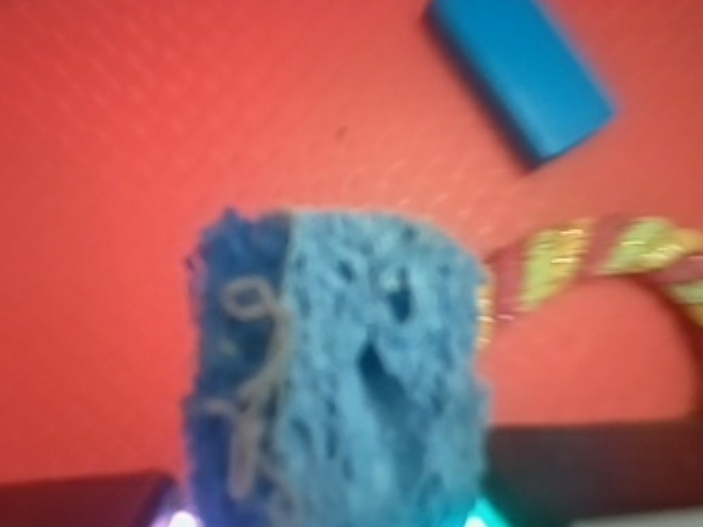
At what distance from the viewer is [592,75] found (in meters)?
0.196

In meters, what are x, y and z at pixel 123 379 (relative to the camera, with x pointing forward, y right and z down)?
(0.195, -0.066, 0.034)

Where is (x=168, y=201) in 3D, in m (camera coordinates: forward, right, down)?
(0.199, -0.054, -0.018)

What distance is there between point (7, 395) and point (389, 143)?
0.442 feet

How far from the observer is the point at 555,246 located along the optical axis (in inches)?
7.39

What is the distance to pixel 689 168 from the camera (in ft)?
0.689

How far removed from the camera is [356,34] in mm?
205

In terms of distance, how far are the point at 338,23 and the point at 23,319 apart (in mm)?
128

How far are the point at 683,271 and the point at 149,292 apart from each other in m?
0.152

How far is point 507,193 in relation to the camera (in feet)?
0.674

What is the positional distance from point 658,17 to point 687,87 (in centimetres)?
2.4

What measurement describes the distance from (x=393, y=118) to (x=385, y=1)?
0.037 metres

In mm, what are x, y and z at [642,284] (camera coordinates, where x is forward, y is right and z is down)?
(205, 86, 6)

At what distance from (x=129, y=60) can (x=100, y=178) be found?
3.7 centimetres

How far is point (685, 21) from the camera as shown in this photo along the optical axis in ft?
0.698

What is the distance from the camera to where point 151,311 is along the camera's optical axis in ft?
0.645

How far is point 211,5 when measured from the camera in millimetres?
202

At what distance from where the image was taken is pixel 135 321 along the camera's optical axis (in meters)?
0.196
